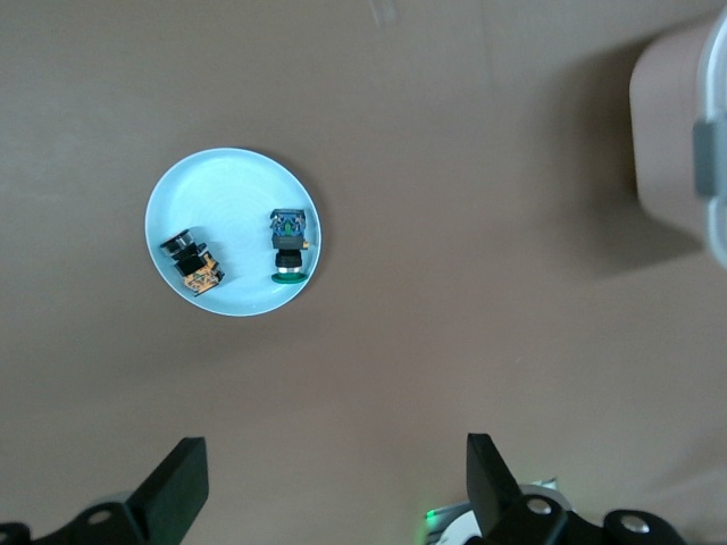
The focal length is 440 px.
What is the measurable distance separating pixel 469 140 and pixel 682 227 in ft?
0.755

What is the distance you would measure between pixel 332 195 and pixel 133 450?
1.389 ft

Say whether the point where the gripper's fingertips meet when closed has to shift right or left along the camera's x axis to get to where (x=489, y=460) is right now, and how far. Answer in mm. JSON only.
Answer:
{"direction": "right", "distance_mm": 46}

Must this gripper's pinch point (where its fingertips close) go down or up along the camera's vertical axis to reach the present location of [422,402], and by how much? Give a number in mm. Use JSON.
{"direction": "down", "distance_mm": 102}

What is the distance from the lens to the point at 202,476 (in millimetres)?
148

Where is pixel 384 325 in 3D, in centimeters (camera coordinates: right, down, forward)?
(2.1, 5.8, 53.7)

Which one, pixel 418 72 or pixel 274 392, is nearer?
pixel 418 72

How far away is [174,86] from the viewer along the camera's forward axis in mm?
435

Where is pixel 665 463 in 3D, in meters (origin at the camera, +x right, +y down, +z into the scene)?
(0.439, 0.275, 0.642)

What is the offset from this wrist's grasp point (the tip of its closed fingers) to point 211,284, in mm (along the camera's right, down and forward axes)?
(-158, -55, 312)

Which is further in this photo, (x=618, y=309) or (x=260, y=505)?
(x=260, y=505)

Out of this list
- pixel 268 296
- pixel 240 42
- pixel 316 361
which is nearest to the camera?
pixel 240 42

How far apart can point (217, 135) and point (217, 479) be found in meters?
0.449

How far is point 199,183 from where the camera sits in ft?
1.525

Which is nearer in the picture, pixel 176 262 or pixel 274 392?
pixel 176 262

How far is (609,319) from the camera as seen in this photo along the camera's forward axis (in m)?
0.556

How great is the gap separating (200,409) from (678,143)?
59.1cm

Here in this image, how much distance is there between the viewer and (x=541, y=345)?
0.561 meters

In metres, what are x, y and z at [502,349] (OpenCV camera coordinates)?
(0.172, 0.091, 0.559)

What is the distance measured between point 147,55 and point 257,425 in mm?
441

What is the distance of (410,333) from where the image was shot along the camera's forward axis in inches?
21.38

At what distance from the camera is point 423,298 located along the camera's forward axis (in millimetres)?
529

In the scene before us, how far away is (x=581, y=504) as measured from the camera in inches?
25.87

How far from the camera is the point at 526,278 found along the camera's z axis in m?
0.530

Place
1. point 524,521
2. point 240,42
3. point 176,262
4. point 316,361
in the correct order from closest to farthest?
point 524,521
point 240,42
point 176,262
point 316,361

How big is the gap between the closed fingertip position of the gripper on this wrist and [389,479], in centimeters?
50.4

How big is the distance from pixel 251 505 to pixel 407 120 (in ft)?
1.800
